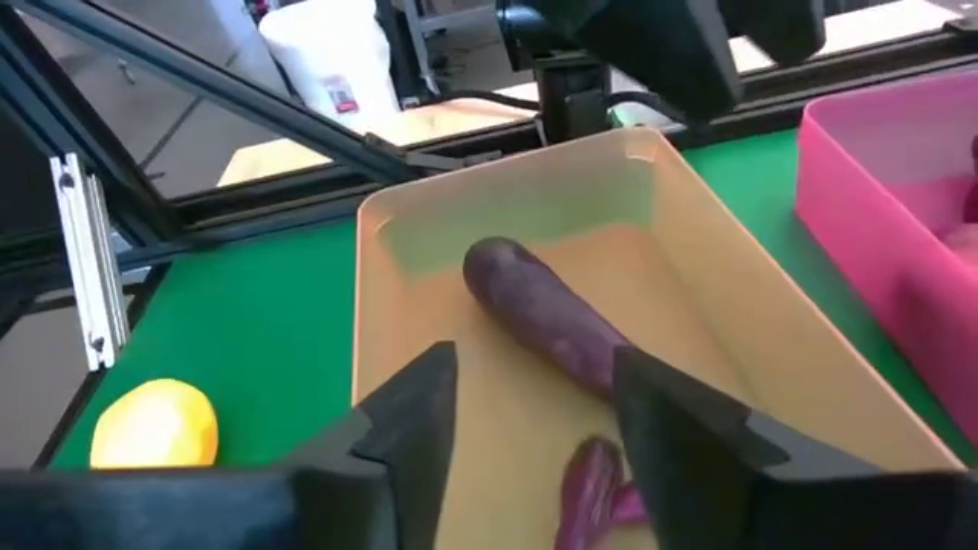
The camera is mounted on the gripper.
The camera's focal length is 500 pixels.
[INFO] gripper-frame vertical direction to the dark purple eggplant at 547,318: Down.
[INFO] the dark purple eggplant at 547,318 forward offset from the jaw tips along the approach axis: 13.1 cm.
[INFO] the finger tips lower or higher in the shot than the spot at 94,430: Higher.
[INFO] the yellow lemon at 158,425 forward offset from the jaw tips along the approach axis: 9.7 cm.
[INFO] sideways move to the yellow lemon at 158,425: 16.9 cm left.
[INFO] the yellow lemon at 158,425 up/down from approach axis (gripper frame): 9.1 cm down.
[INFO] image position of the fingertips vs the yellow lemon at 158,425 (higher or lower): Higher.
